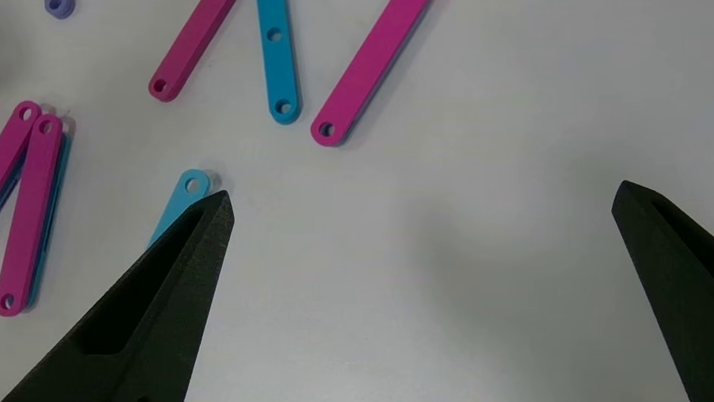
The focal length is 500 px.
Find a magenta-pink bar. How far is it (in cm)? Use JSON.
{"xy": [48, 127], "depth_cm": 32.3}
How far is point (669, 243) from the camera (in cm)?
9.9
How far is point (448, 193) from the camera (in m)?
0.278
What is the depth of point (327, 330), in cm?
27.2
